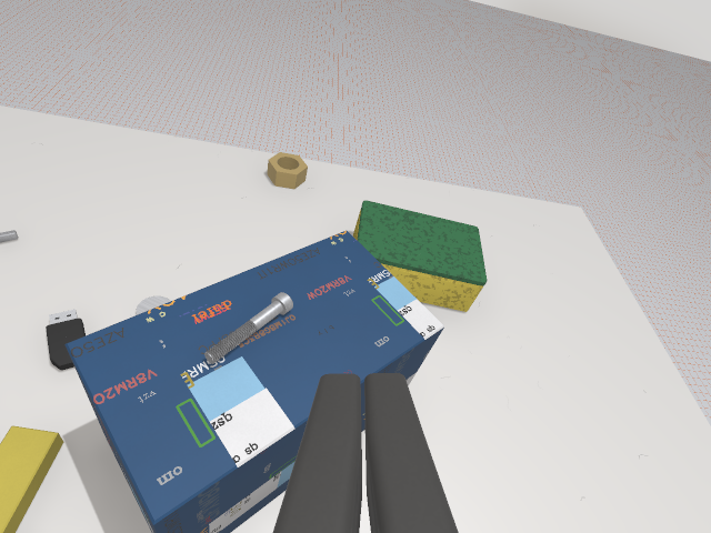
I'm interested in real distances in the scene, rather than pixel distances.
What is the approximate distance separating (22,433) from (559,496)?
29.8cm

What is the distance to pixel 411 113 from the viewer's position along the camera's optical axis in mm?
2281

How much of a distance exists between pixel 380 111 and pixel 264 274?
215.3 cm

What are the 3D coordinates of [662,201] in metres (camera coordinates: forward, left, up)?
(2.226, -1.539, 0.326)

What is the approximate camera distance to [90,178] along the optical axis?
0.370 metres

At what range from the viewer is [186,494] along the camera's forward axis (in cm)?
14.9

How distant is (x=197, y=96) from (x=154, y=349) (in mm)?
2017

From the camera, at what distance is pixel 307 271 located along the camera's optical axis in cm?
22.9

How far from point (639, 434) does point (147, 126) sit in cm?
184.1

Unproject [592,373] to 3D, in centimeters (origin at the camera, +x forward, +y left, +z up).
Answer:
(34.4, -18.4, -8.3)

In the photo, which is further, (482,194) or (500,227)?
(482,194)

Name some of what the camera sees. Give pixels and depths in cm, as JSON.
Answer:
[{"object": "bolt", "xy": [250, 327], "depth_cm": 19.1}, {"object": "nut", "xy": [284, 176], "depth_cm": 40.8}, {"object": "box", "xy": [257, 393], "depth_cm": 17.8}, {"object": "sponge", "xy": [424, 253], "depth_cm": 33.7}, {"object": "plug", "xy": [61, 334], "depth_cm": 26.3}]

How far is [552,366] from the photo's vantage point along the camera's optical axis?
0.340m

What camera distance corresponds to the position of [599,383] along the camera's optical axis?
33.9cm

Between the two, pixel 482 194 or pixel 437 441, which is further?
pixel 482 194

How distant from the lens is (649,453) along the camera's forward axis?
1.003 feet

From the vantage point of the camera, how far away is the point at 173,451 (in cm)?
15.7

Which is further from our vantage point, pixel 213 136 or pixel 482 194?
pixel 213 136
